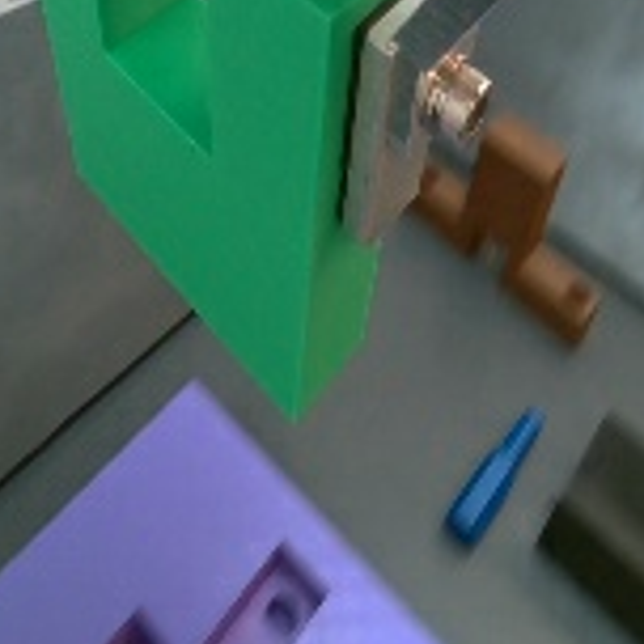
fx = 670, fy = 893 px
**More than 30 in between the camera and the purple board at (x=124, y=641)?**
nope

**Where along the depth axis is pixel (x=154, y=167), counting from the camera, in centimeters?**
17.2

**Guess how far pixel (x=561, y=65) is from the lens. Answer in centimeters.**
63.6

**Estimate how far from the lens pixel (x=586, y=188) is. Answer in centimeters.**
62.1

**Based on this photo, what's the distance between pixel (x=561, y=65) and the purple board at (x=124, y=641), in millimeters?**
536

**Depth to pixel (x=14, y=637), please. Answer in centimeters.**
32.8

